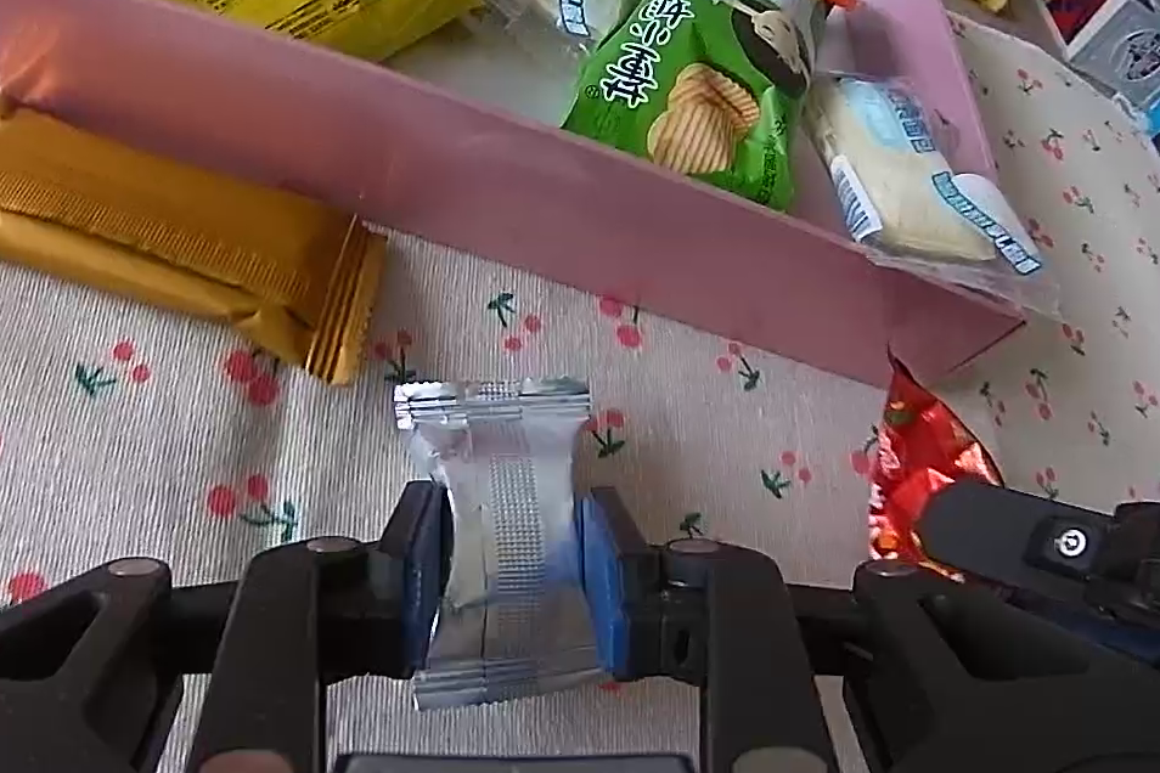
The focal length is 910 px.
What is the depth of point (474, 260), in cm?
20.1
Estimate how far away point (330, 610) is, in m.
0.097
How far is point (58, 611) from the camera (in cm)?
8.1
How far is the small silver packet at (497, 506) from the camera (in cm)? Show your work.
Actual size: about 5.2 cm
Edge pixels: (492, 383), (506, 698)
Size in pixels = sqrt((506 - 492)^2 + (698 - 383)^2) = 315 px
Depth = focal length * actual size / size in pixels = 910 * 5.2 / 315 = 15.0 cm
